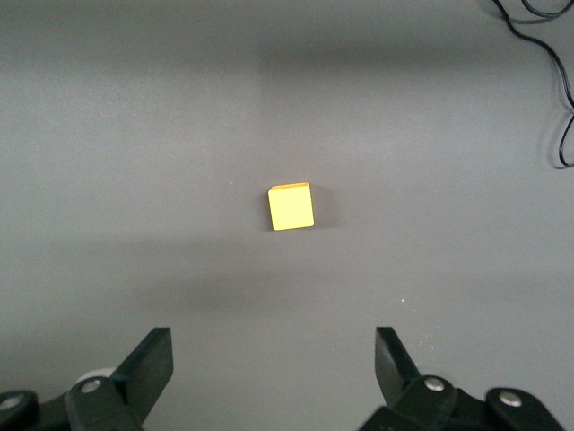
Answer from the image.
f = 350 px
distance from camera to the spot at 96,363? 52.8 centimeters
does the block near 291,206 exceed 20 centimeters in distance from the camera yes
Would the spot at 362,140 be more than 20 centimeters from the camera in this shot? yes
